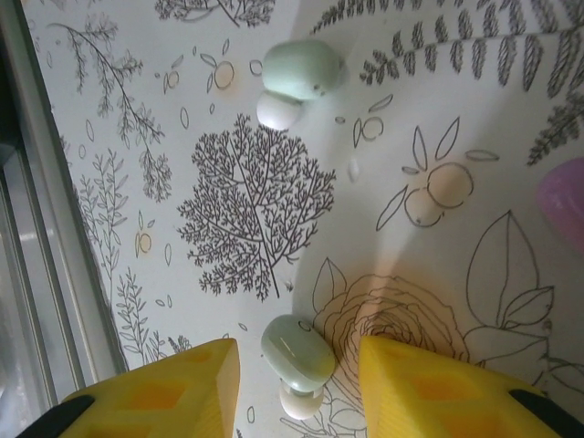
To grasp the pale mint earbud at [298, 355], what opening width is needed (mm)? Number only. 16
How big is the pale mint earbud at [298, 355] along its longest side (mm)? Number only. 28
